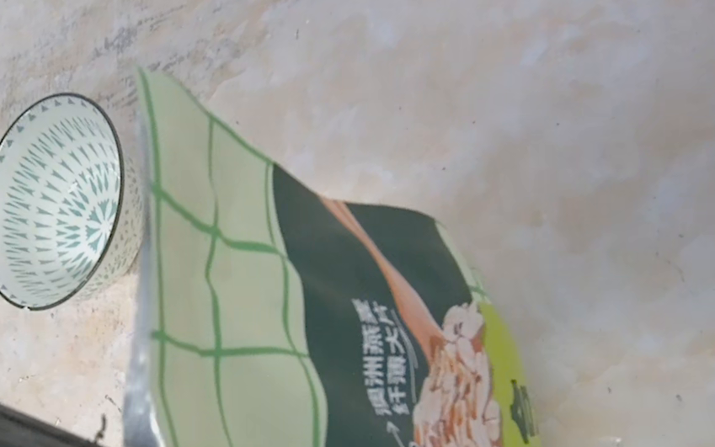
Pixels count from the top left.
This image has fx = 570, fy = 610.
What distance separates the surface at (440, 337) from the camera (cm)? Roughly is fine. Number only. 16
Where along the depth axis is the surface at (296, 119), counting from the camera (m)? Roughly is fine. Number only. 0.32
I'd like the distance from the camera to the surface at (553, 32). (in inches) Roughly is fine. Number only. 11
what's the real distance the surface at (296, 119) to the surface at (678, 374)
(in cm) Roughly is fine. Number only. 20
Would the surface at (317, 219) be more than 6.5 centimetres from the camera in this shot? Yes
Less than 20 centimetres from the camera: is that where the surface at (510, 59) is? No
